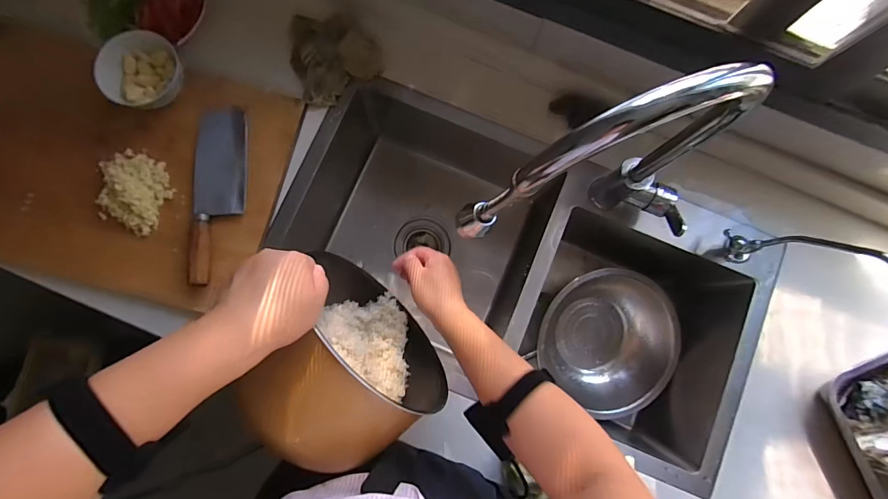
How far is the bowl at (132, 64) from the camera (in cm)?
59.9
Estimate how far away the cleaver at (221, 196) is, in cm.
59.3
